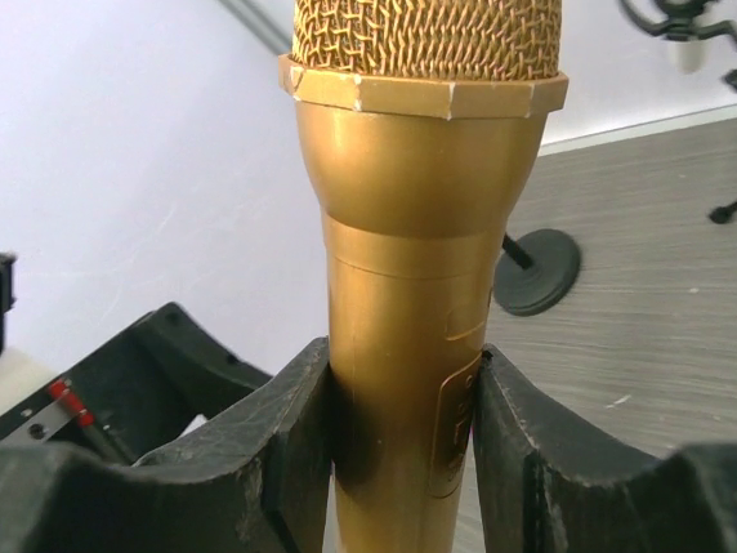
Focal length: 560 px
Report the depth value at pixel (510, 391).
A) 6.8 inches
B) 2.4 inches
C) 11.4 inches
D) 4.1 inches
D)
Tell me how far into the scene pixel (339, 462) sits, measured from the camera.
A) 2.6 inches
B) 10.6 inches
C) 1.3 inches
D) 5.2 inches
D)
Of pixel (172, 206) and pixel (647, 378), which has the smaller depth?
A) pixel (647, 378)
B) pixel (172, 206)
A)
